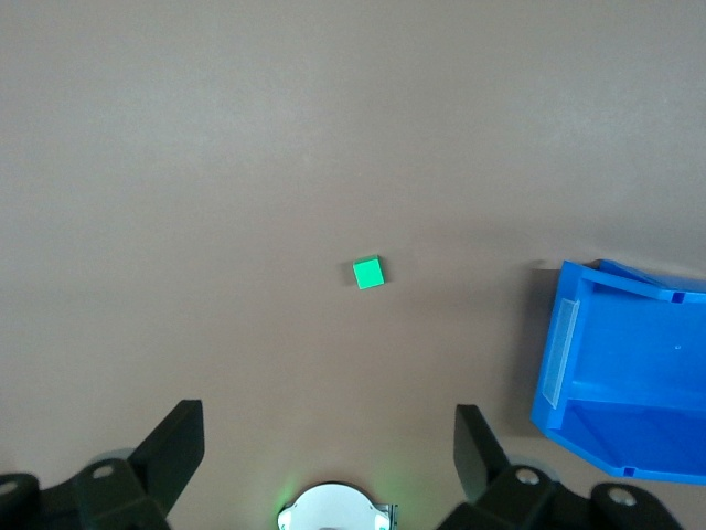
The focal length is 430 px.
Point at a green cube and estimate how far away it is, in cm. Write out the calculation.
Position in the image: (366, 269)
Edge pixels: (365, 258), (372, 286)
Size in the image = √((372 - 365)² + (286 - 258)²) = 29 px
Real size ≈ 4.0 cm
Depth = focal length × real size / size in the image = 430 × 4.0 / 29 = 59.3 cm
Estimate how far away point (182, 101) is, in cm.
56.9
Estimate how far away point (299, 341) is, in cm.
64.4
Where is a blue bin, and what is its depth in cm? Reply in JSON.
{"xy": [621, 396], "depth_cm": 65.8}
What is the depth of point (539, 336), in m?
0.62
